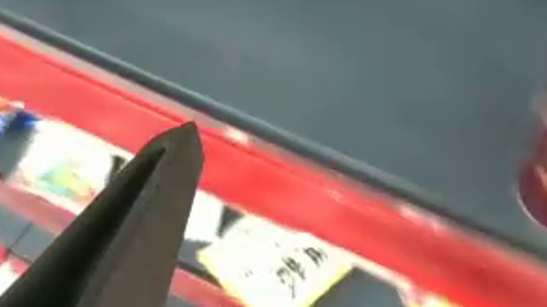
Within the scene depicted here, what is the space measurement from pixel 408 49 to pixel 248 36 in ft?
0.258

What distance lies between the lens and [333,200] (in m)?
0.267

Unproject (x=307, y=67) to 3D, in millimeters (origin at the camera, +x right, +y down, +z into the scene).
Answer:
(17, -40, 292)

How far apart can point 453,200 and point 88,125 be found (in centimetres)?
18.7

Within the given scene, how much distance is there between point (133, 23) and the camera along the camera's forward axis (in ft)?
1.052

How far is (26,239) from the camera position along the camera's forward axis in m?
1.197

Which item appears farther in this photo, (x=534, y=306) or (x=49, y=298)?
(x=534, y=306)

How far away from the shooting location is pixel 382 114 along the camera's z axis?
0.898 feet

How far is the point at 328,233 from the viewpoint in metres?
0.282

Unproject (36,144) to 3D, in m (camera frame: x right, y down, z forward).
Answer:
(-0.271, -0.010, 0.775)

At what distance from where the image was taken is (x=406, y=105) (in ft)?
0.900

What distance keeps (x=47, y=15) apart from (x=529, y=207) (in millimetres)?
251

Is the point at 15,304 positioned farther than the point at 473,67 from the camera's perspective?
No

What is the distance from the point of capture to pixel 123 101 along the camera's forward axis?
30.5 centimetres

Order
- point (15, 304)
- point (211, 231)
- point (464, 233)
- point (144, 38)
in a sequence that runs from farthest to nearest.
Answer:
point (211, 231) → point (144, 38) → point (464, 233) → point (15, 304)

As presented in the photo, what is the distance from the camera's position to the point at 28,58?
0.325 m

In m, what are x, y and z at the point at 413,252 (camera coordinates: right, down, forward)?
(0.061, 0.043, 0.258)

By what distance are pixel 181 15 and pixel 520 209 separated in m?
0.190

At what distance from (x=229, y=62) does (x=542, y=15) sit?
0.515 ft

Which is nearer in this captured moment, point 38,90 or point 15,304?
point 15,304

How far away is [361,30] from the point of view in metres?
0.300

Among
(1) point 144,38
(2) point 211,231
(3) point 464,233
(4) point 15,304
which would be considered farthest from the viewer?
(2) point 211,231
